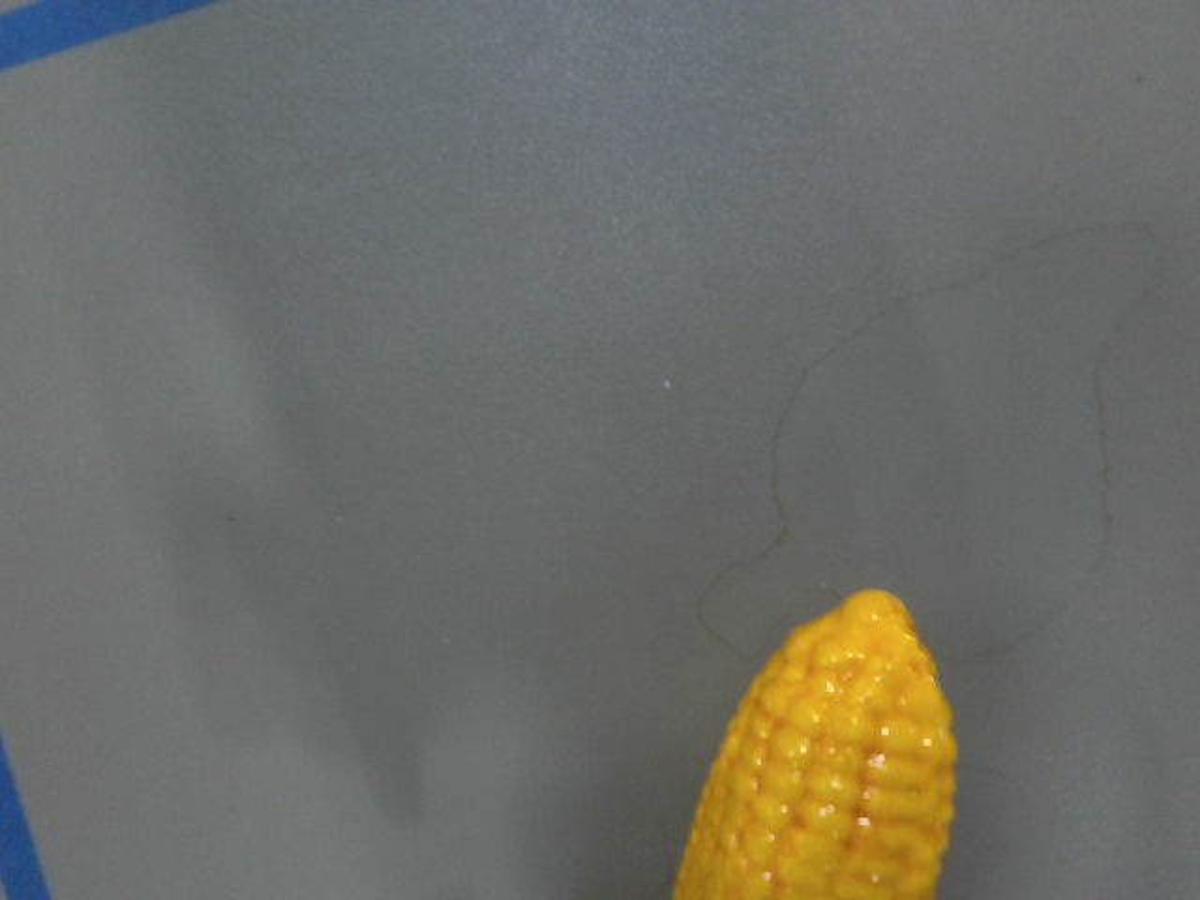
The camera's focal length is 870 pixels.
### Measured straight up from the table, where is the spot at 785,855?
Its height is 3.7 cm.

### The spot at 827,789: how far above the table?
Its height is 3.6 cm.

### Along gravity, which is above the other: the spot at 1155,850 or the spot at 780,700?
It's the spot at 780,700.

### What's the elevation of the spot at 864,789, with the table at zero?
Its height is 3.6 cm.

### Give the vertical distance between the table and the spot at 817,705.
It's 3.2 cm up.

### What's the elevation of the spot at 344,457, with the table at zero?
Its height is 0.0 cm.

